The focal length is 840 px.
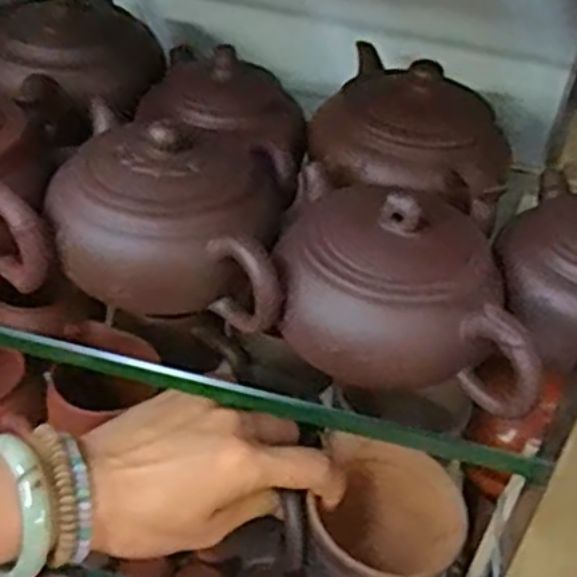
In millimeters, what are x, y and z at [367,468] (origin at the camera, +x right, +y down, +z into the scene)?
(44, 100, 461)

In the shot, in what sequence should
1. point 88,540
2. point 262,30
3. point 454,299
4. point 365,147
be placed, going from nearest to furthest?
1. point 454,299
2. point 88,540
3. point 365,147
4. point 262,30

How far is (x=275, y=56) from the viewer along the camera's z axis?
22.98 inches

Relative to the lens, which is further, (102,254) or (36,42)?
(36,42)

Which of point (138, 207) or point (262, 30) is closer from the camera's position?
point (138, 207)

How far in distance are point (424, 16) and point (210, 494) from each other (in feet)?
1.09

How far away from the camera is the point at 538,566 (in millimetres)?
328

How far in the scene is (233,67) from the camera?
45.0 cm

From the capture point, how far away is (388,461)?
0.45 m

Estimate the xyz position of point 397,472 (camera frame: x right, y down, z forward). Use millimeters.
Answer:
(59, 100, 453)

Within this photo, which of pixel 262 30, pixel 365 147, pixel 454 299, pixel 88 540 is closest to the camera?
pixel 454 299

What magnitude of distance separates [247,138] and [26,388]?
204mm

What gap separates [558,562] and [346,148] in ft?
0.73

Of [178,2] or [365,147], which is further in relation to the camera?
[178,2]

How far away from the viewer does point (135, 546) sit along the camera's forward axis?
0.39 m

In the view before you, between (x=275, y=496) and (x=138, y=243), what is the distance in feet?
0.53

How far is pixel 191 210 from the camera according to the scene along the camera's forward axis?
348 mm

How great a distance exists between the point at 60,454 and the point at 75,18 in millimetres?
251

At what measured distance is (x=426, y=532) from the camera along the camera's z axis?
0.46 metres

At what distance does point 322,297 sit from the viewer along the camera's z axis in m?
0.34

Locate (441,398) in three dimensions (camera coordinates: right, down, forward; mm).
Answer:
(87, 63, 475)

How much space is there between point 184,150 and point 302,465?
0.530ft

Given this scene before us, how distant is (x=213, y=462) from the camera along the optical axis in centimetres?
39.3
